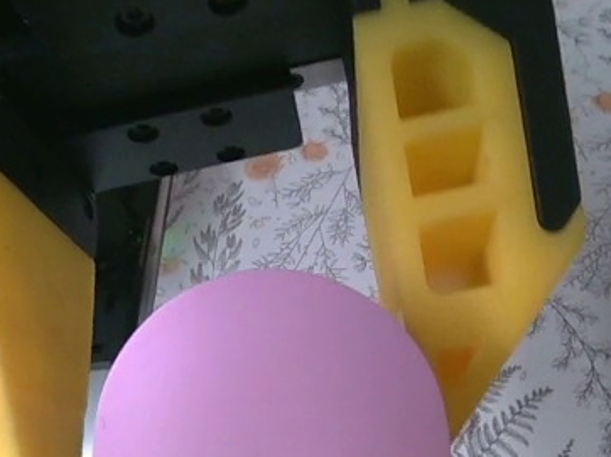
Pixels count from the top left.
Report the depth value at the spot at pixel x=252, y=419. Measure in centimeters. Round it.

7 centimeters.

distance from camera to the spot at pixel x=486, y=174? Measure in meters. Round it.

0.09 meters.

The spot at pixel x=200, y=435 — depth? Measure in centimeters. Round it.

7 centimeters.

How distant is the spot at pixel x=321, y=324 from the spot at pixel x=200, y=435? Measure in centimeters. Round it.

2 centimeters.

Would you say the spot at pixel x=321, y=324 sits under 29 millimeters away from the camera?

No.

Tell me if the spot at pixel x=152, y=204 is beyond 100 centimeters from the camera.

No.

